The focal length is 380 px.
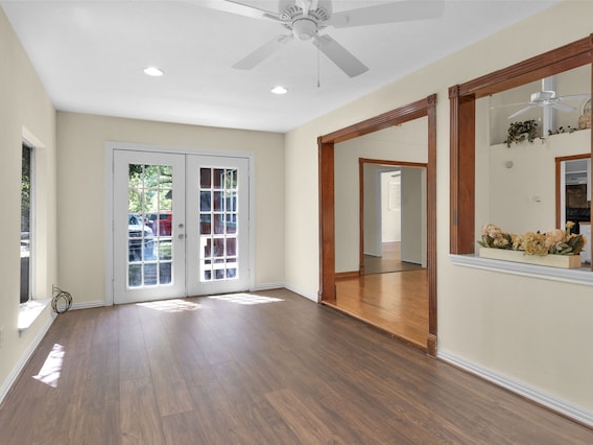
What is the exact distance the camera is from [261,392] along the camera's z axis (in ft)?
8.44

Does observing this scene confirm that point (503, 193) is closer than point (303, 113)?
No

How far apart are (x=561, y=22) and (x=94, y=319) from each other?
5.01 meters

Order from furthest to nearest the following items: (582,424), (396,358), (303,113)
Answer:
(303,113)
(396,358)
(582,424)

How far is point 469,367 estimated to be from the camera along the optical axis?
2824 millimetres

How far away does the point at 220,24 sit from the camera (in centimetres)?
257

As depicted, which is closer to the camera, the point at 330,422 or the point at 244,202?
the point at 330,422

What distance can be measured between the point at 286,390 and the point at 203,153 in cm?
382

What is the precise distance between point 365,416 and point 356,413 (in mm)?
63

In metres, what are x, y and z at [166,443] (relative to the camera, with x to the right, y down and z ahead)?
(-0.68, 1.16, 2.02)

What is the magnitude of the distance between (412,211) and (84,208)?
20.7ft

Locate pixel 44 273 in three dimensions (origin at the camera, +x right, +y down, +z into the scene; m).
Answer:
(-2.59, 0.52, 4.03)

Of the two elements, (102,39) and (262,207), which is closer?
(102,39)

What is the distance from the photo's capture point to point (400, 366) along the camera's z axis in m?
2.96

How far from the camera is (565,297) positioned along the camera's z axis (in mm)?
2241

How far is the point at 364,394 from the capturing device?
2.51 m

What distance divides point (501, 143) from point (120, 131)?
5.78m

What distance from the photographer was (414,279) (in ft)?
21.3

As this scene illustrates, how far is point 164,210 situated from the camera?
5.29 meters

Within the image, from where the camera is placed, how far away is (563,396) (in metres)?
2.24

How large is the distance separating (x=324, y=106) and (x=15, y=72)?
9.54 ft

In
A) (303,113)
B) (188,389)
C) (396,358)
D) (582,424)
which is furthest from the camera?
(303,113)

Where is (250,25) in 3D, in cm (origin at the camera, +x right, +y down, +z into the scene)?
(-31, -133, 258)
